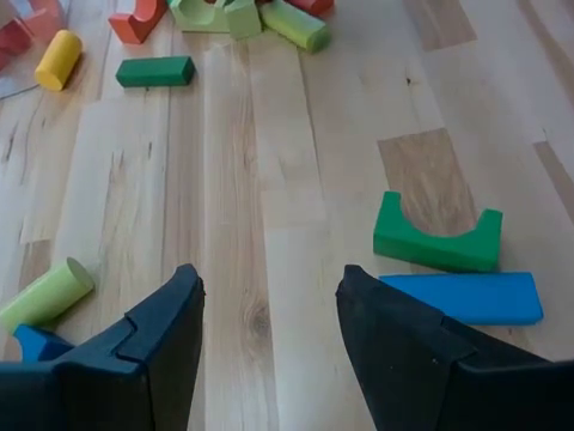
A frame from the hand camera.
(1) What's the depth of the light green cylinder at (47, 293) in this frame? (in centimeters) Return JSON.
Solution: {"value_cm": 26.7}
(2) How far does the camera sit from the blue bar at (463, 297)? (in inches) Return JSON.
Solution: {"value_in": 7.9}
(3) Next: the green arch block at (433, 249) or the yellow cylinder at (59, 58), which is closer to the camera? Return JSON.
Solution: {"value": "green arch block"}
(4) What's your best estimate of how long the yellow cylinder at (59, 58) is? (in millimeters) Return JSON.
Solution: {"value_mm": 67}
